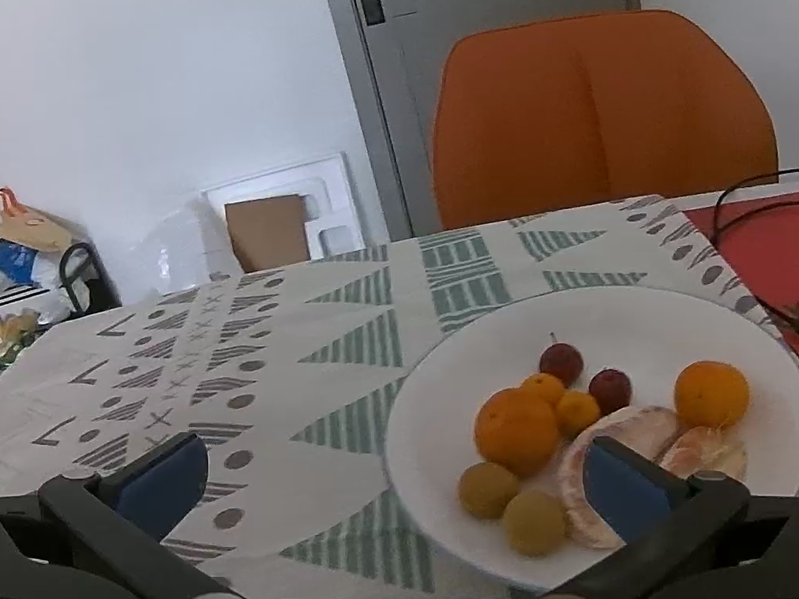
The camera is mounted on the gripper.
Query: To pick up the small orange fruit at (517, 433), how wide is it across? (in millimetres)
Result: About 40 millimetres
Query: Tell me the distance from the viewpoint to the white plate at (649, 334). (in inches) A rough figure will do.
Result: About 12 inches
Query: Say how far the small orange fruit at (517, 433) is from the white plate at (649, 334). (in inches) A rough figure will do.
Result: About 4 inches
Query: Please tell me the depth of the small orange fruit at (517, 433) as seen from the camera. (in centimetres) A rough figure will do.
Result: About 26 centimetres
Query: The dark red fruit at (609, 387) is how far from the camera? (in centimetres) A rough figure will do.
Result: About 29 centimetres
